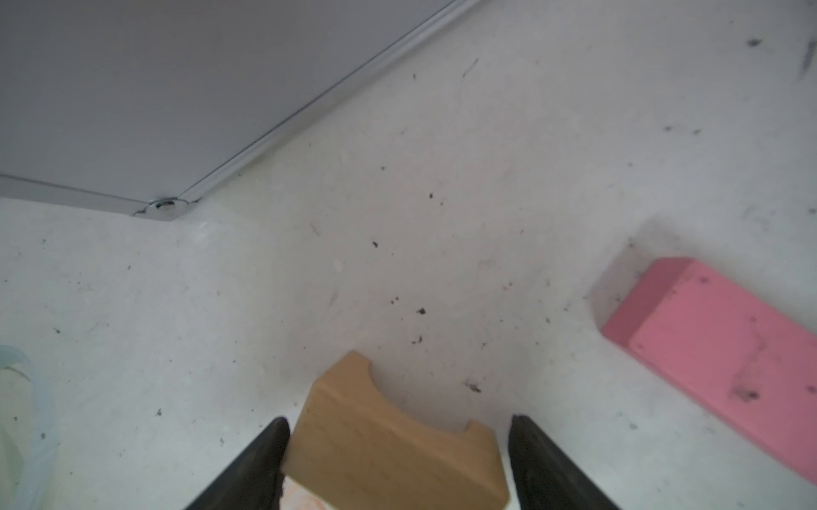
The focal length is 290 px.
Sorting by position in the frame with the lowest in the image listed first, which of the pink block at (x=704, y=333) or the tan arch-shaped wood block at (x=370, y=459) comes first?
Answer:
the tan arch-shaped wood block
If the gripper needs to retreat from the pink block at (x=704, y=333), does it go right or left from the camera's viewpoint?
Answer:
left
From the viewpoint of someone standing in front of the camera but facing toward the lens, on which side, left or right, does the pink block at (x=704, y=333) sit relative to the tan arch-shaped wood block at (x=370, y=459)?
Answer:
left
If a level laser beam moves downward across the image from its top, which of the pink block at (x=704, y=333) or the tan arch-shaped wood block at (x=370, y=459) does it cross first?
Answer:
the pink block
